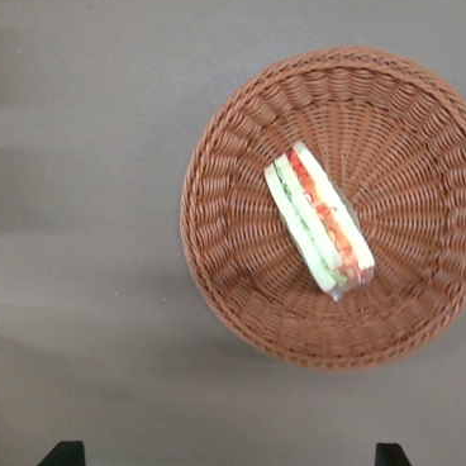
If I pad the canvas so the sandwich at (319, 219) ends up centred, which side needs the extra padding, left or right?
Right
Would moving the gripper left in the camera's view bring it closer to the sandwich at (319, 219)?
No
